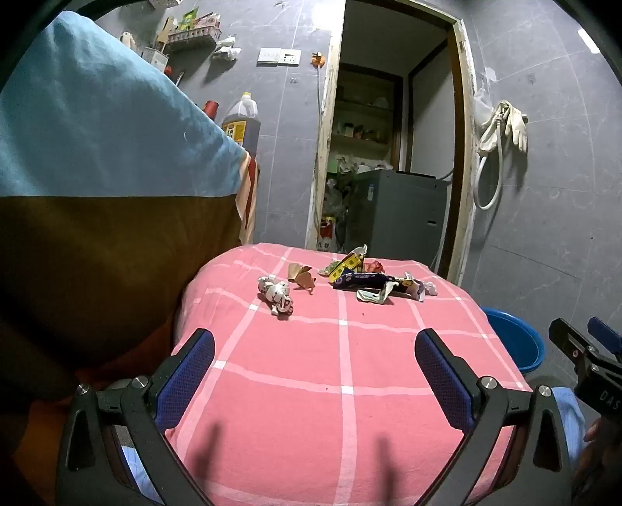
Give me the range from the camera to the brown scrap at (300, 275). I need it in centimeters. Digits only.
34.3
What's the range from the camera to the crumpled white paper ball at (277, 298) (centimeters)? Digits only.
27.0
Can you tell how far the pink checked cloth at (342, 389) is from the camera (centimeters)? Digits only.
16.9
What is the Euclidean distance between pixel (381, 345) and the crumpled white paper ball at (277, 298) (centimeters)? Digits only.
12.7
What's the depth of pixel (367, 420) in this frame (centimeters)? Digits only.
13.9
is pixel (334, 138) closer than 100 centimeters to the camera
No.
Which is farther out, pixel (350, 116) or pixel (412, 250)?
pixel (350, 116)
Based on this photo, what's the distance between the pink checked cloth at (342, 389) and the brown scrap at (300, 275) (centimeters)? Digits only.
19.7
